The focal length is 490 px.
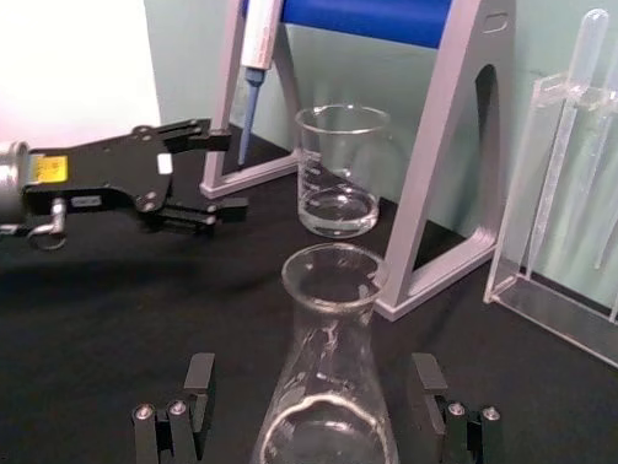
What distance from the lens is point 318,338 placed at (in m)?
0.198

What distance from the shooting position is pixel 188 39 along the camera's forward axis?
2.756 feet

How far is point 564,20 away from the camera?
363 mm

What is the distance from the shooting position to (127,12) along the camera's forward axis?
92.7cm

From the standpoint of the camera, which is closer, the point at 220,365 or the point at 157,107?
the point at 220,365

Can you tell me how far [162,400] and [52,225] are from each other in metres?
0.136

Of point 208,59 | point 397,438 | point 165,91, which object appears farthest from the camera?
point 165,91

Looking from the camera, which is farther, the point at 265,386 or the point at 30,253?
the point at 30,253

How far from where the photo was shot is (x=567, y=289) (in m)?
0.431

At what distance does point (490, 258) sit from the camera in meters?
0.463

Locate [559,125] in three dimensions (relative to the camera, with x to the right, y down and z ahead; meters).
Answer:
(0.175, -0.075, 0.341)

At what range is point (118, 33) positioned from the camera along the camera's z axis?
935 millimetres

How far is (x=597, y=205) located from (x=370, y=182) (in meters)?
0.195

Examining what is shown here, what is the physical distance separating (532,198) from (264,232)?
0.834ft

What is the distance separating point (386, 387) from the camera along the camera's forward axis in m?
0.338

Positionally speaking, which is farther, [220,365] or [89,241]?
[89,241]

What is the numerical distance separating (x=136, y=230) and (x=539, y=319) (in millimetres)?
389

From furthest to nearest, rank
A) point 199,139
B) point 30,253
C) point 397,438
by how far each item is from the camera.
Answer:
point 30,253
point 199,139
point 397,438

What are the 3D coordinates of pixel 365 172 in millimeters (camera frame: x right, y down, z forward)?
(55, -58, 474)

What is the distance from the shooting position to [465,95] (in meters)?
0.333

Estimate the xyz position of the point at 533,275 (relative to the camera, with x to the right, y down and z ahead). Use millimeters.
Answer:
(204, 39, 448)

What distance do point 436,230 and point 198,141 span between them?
27.0cm

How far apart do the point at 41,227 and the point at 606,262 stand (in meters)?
0.425
